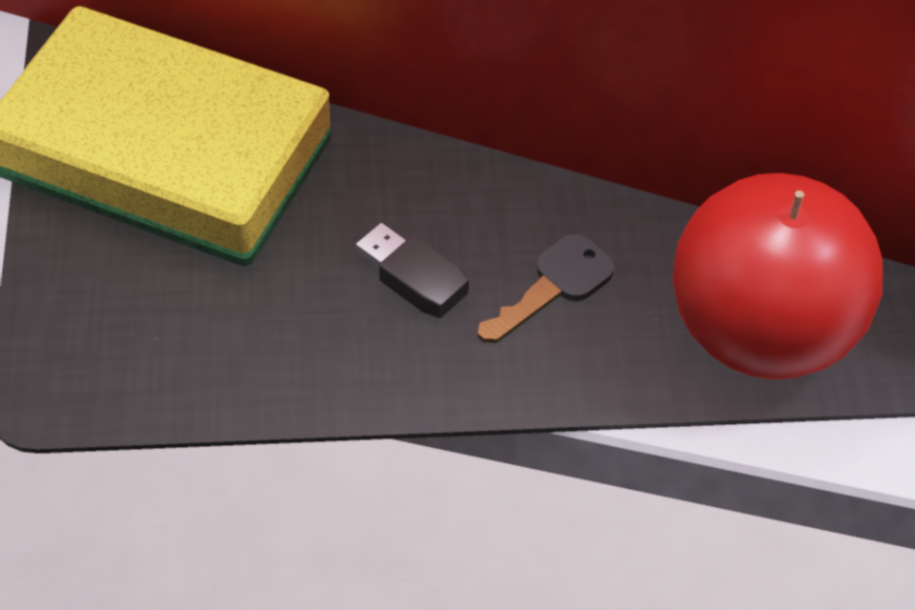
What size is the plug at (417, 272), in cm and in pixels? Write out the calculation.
True span ≈ 3.9 cm
Edge pixels: (366, 235), (458, 302)
Span in the image = √((458 - 366)² + (302 - 235)²) = 114 px
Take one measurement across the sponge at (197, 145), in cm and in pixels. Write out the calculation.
True span ≈ 10.0 cm
Edge pixels: (17, 80), (301, 184)
Span in the image = √((301 - 17)² + (184 - 80)²) = 302 px
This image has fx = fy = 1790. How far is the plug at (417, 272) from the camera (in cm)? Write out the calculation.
Depth = focal length · true span / span in the image = 1790 · 3.9 / 114 = 61.2 cm
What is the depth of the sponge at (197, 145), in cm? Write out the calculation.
Depth = focal length · true span / span in the image = 1790 · 10.0 / 302 = 59.3 cm
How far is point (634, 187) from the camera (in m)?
0.603
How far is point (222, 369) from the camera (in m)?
0.557
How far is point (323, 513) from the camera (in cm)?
149.9
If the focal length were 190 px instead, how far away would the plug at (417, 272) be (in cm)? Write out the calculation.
Depth = focal length · true span / span in the image = 190 · 3.9 / 114 = 6.5 cm
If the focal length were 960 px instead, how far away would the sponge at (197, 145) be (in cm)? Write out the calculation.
Depth = focal length · true span / span in the image = 960 · 10.0 / 302 = 31.8 cm
